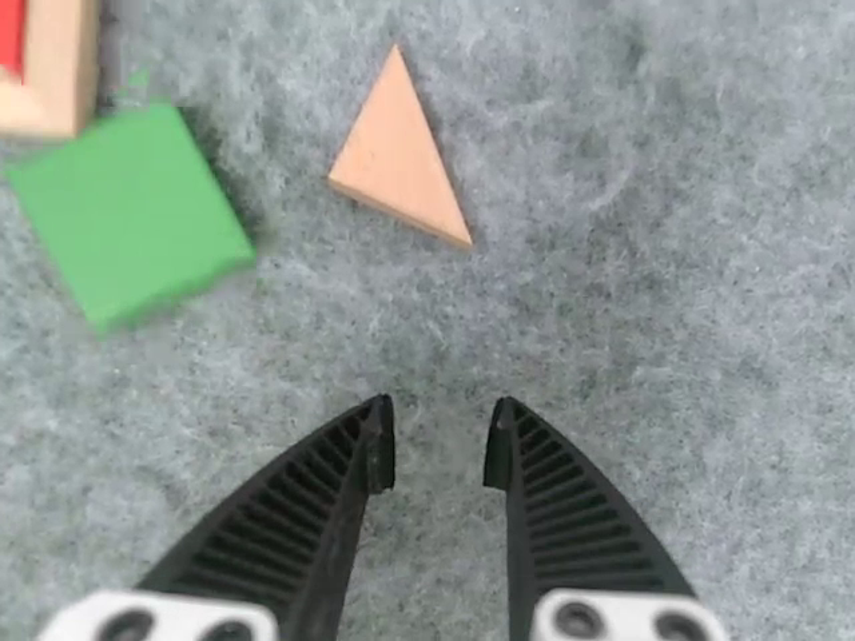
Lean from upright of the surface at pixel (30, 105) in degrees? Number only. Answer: 82
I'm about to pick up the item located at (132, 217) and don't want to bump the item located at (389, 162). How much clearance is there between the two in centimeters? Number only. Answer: 2
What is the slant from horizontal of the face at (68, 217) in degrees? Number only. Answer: 1
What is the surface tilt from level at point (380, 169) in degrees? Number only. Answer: 3
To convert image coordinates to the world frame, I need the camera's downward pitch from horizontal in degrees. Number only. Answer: 80
